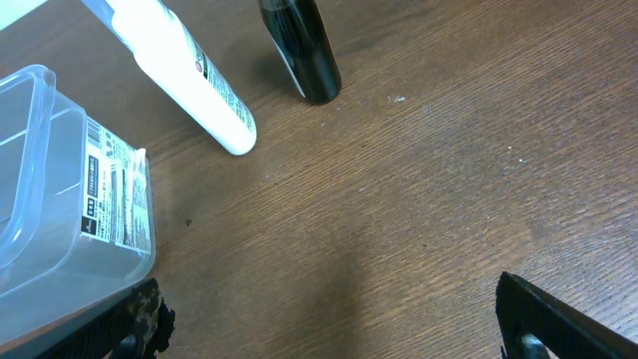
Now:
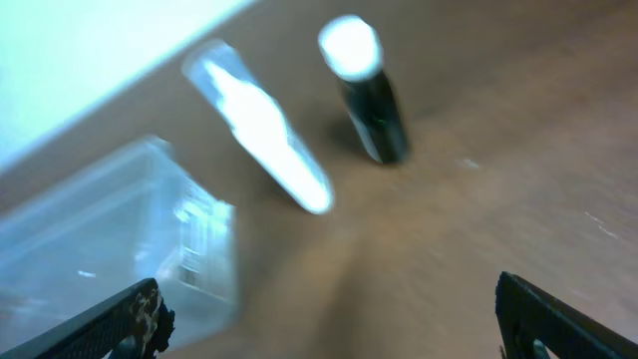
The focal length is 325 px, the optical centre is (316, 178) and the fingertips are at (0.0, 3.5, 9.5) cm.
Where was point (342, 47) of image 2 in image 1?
out of view
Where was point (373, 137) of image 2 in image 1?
[297, 67]
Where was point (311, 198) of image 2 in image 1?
[232, 138]
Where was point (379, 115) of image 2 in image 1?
[301, 38]
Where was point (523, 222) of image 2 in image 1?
[450, 157]
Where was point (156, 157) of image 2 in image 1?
[36, 85]
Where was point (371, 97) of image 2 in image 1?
[290, 12]
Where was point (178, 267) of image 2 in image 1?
[81, 217]
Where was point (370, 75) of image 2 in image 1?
out of view
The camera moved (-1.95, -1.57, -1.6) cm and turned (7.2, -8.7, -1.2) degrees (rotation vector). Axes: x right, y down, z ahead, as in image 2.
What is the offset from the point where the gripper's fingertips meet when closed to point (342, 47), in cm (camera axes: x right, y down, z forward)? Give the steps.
In image 1: out of view, so can't triangulate
Depth by eye ≈ 18.8 cm
Right of the camera = (x - centre x) * depth / focal length = (342 - 316) * 18.8 / 325 = 1.5 cm
Down from the camera = (y - centre y) * depth / focal length = (47 - 178) * 18.8 / 325 = -7.6 cm
Offset = (right, down, depth) - fingertips = (1.5, -7.6, 18.8) - (0.0, 3.5, 9.5) = (1.5, -11.1, 9.3) cm
Between the fingers? no
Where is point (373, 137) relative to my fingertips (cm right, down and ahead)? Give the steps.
In image 1: (297, 67)
Lens distortion: small
With the camera's turn undone = (297, 67) rotated by (-7.2, 8.7, 1.2) degrees = (348, 111)
Shift in y = 111 - 137 = -26 px
Pixels from centre = 111 - 178 = -67 px
Depth = (focal length * move down - pixels from centre * move ahead) / shift = (325 * (-1.57) - (-67) * (-1.6)) / (-26) = (-510.25 - 107.2) / (-26) = -617.45 / (-26) = 23.7 cm
Right of the camera = (x - centre x) * depth / focal length = (373 - 316) * 23.7 / 325 = 4.2 cm
Down from the camera = (y - centre y) * depth / focal length = (137 - 178) * 23.7 / 325 = -3.0 cm
Offset = (right, down, depth) - fingertips = (4.2, -3.0, 23.7) - (0.0, 3.5, 9.5) = (4.2, -6.5, 14.2) cm
Between the fingers? no
